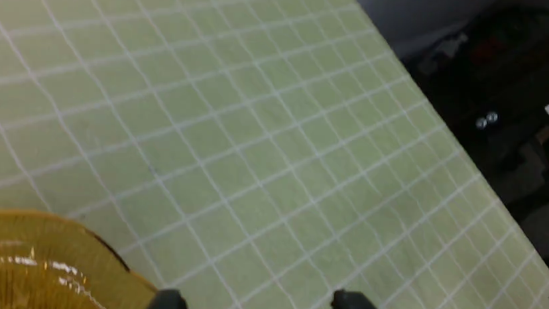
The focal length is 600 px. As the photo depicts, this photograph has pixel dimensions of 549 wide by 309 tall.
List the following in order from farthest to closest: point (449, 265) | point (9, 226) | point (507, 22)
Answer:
point (507, 22) > point (449, 265) > point (9, 226)

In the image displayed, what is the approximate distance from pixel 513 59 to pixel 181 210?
7.288 feet

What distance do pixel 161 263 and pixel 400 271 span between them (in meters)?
0.270

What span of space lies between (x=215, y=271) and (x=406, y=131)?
36.7 cm

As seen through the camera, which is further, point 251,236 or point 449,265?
point 449,265

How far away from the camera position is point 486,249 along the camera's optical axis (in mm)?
723

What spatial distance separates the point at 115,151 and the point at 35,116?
64 millimetres

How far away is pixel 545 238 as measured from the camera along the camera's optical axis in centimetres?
209.6

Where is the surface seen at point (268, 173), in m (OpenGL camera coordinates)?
(-0.006, -0.018, -0.559)

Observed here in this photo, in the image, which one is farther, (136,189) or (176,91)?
(176,91)

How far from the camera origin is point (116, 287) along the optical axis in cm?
37.4

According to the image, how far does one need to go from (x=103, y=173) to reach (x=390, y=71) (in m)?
0.457

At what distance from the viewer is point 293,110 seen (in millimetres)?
628

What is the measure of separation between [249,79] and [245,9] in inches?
3.89

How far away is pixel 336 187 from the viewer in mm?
612

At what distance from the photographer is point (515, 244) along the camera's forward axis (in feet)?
2.529

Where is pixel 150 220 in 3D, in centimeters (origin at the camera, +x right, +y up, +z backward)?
(-9.4, -5.0, -45.4)

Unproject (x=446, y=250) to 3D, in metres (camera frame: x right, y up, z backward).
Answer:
(0.190, -0.106, -0.674)

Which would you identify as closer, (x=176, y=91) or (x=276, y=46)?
(x=176, y=91)

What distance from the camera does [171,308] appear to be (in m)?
0.103

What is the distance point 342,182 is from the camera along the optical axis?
620 mm

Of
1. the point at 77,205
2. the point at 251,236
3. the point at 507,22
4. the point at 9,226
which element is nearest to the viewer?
the point at 9,226

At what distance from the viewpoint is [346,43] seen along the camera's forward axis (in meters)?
0.760
